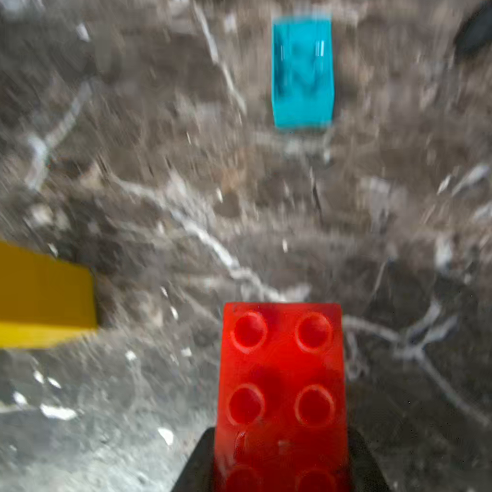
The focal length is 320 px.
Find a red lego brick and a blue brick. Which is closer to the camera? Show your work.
Red lego brick: pixel (281, 425), depth ≈ 7.5 cm
Blue brick: pixel (303, 55), depth ≈ 17.2 cm
Depths: 7.5 < 17.2
Closer: red lego brick
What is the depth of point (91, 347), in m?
0.170
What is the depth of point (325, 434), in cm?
7.4
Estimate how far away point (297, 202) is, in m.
0.177
